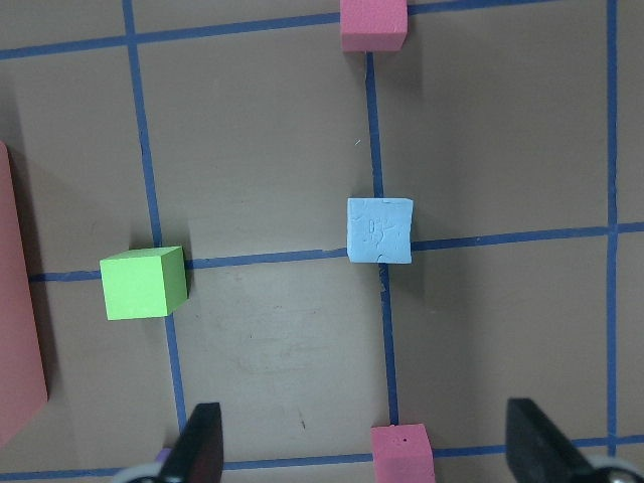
Input: What distance is the spot at (7, 81) from the camera at? No need to be exact.
Output: Judging by eye, the spot at (7, 81) is 48 centimeters from the camera.
Input: Compute the norm of the vector from the spot at (7, 81) to the spot at (84, 94). No need to be exact.
Output: The Euclidean distance from the spot at (7, 81) to the spot at (84, 94) measures 8 centimeters.
Input: Is the spot at (193, 468) located more distant from the camera compared to the spot at (272, 455)?
Output: no
Input: From this vantage point, how far off is the spot at (84, 94)? No need to be exact.
Output: Judging by eye, the spot at (84, 94) is 48 centimeters from the camera.
Input: How far from the spot at (609, 115) is the spot at (594, 400)? No need to be exact.
Output: Taking depth into account, the spot at (594, 400) and the spot at (609, 115) are 30 centimeters apart.
Input: Say how far the spot at (353, 300) is from the spot at (193, 468). No need to be exact.
Output: In the real scene, the spot at (353, 300) and the spot at (193, 468) are separated by 39 centimeters, point to point.
